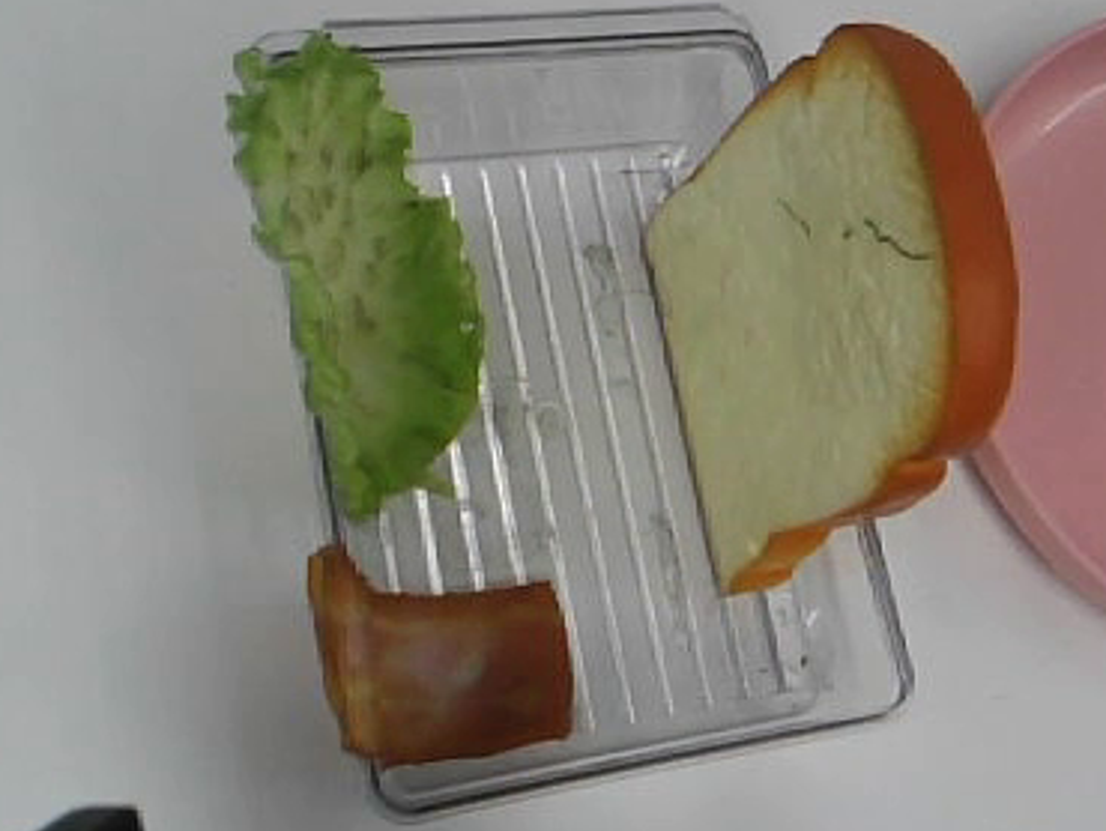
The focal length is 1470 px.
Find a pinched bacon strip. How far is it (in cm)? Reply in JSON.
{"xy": [437, 677], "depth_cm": 37.4}
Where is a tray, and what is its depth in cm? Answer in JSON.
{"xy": [563, 124], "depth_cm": 42.7}
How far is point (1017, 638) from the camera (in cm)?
42.5
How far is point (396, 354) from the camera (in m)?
0.389
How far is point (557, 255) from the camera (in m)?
0.418
